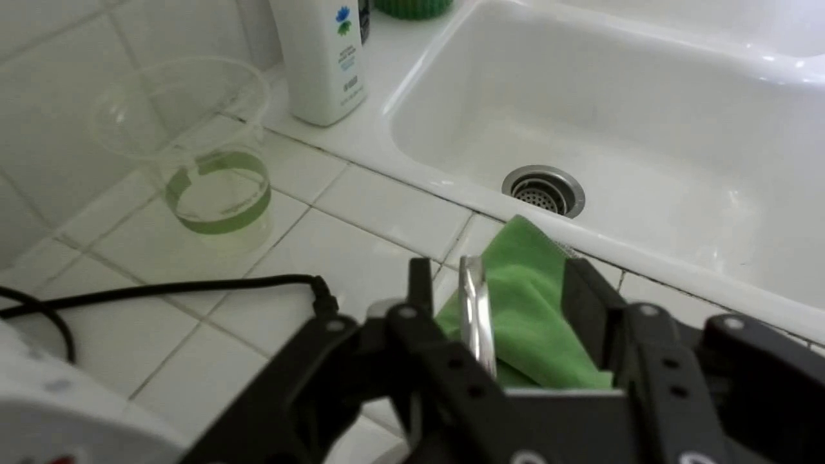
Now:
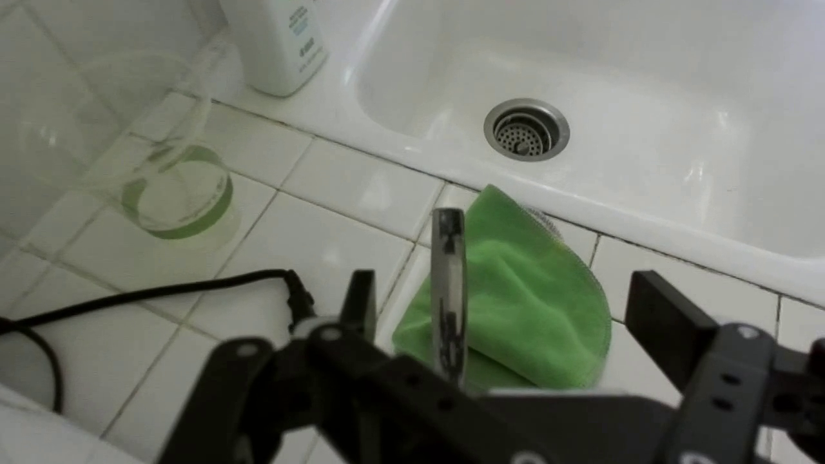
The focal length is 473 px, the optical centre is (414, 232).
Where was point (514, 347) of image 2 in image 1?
[543, 359]
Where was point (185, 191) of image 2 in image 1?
[232, 184]
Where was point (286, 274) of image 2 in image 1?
[313, 280]
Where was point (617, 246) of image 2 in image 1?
[642, 282]
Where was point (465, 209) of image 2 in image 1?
[492, 236]
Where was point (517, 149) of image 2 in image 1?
hidden
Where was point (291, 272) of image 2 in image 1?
[318, 278]
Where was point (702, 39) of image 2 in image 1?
[713, 122]
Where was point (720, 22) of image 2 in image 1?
[729, 107]
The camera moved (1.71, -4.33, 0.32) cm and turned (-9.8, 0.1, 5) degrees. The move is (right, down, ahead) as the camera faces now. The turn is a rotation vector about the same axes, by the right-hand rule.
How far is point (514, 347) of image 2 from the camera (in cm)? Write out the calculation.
Same point in image 1: (543, 359)
Lens distortion: small
With the camera's turn undone = (543, 359) rotated by (9.8, -0.1, -5) degrees = (545, 264)
Shift in y = 264 − 347 = -83 px
Pixels from centre = 264 − 232 = 32 px
Depth = (focal length × move down − pixels from centre × move ahead) / shift = (473 × (-4.33) − 32 × 0.32) / (-83) = (-2048.09 − 10.24) / (-83) = -2058.33 / (-83) = 24.8 cm
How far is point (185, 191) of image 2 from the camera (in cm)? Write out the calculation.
Same point in image 1: (232, 184)
Lens distortion: small
With the camera's turn undone = (232, 184) rotated by (9.8, -0.1, -5) degrees = (218, 117)
Shift in y = 117 − 191 = -74 px
Pixels from centre = 117 − 232 = -115 px
Depth = (focal length × move down − pixels from centre × move ahead) / shift = (473 × (-4.33) − (-115) × 0.32) / (-74) = (-2048.09 − (-36.8)) / (-74) = -2011.29 / (-74) = 27.2 cm
